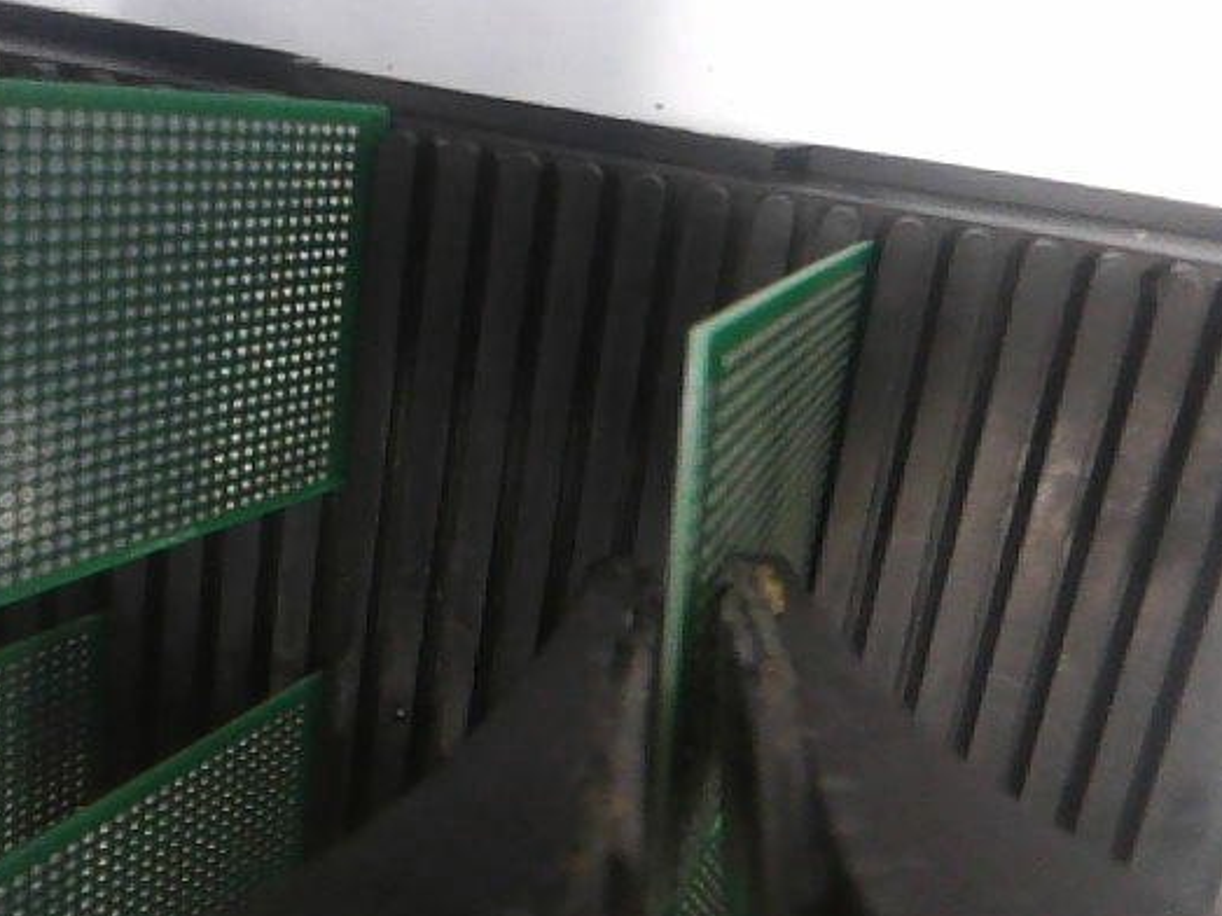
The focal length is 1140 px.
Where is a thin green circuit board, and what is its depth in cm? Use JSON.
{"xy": [146, 251], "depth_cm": 13.8}
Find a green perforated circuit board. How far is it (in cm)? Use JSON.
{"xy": [774, 358], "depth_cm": 11.9}
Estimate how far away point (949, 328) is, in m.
0.162
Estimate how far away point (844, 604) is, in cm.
17.2
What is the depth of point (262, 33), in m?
0.204
